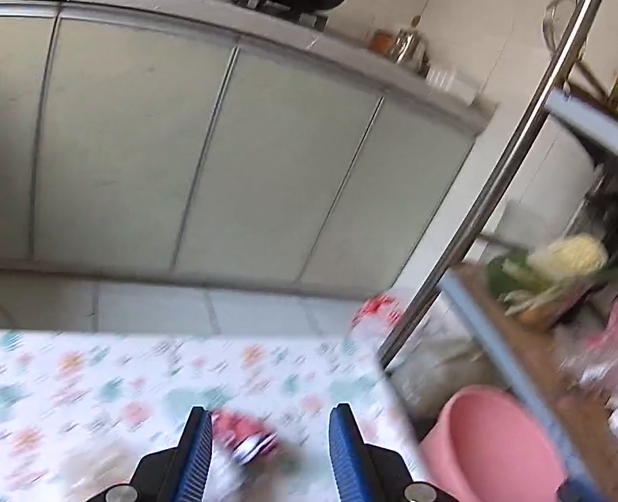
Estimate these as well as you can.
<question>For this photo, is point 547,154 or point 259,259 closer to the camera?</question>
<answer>The closer one is point 547,154.</answer>
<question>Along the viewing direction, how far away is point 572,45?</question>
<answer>Somewhere near 0.554 m.</answer>
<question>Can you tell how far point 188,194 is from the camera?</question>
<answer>Estimated at 1.014 m.</answer>
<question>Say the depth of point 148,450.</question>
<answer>I'd estimate 0.283 m.</answer>
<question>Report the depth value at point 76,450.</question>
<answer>I'd estimate 0.253 m.</answer>
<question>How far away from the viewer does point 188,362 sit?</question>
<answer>0.369 m.</answer>
